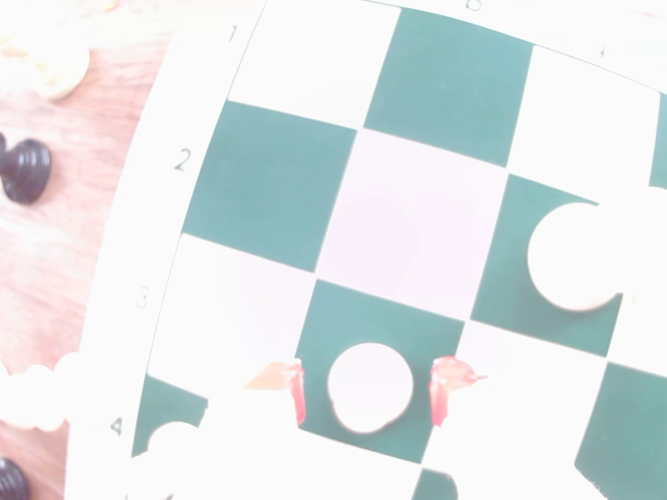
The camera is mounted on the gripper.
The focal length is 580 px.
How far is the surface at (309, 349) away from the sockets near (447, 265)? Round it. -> No sockets visible
What is the depth value of the surface at (147, 223)? Round it. -> Approx. 15 centimetres
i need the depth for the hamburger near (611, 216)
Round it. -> Not found
